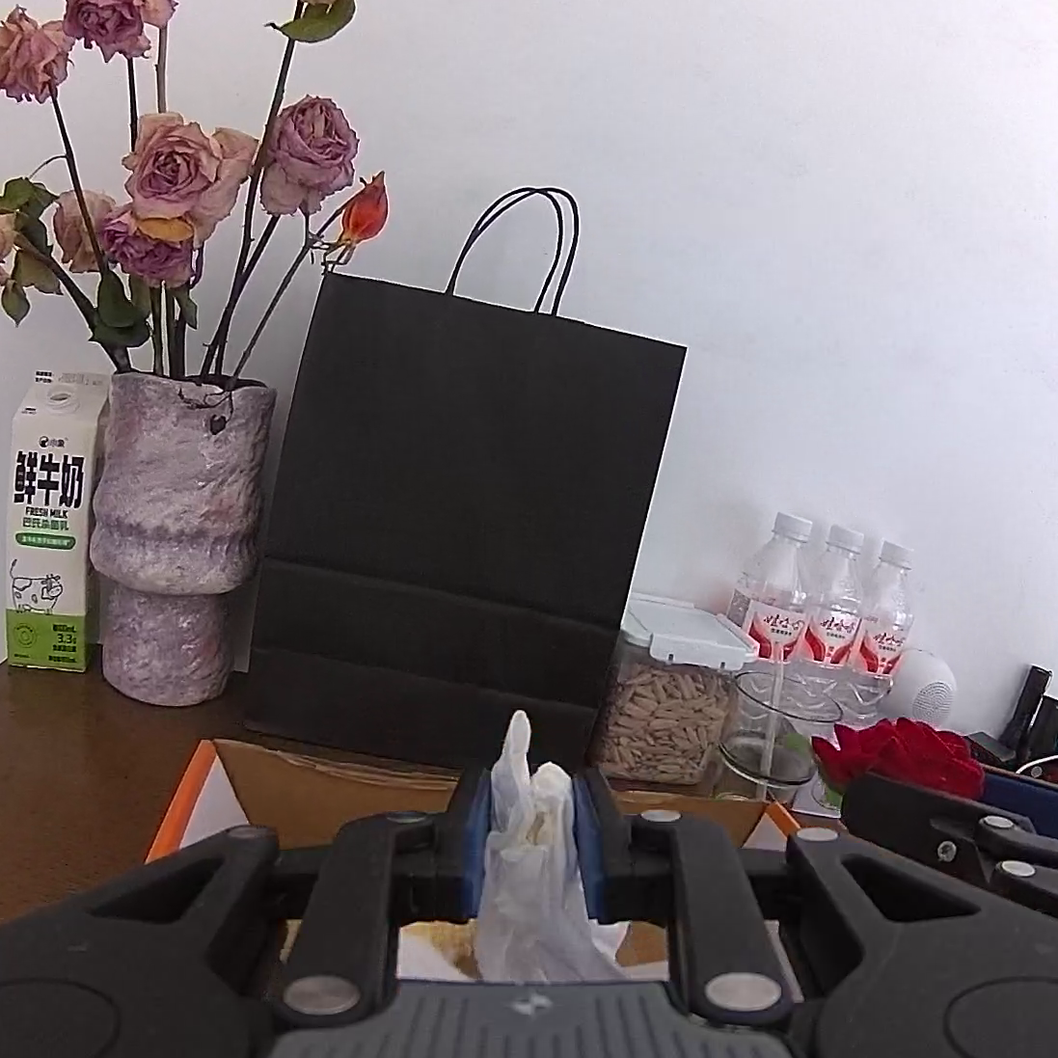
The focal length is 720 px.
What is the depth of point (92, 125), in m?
0.437
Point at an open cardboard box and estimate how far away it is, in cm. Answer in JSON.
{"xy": [232, 782], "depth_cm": 34.9}
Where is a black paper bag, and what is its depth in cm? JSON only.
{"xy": [464, 541], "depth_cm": 48.4}
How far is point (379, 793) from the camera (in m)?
0.365
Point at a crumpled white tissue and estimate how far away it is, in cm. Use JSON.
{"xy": [531, 888], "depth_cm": 12.5}
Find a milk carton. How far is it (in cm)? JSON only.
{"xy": [49, 531], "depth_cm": 45.5}
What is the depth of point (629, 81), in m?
0.493
